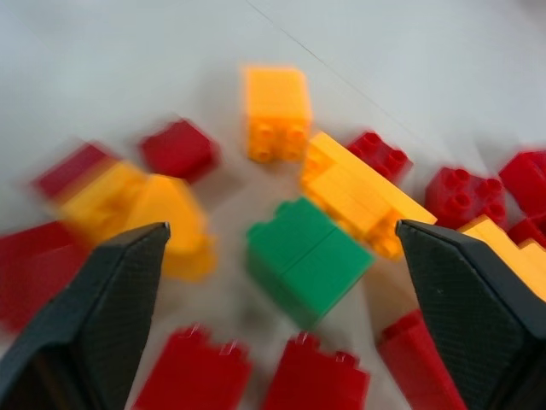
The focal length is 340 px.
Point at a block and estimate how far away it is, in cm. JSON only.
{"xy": [277, 102], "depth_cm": 16.7}
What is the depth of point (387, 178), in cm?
16.4
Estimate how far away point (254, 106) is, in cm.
16.4
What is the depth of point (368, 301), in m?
0.148
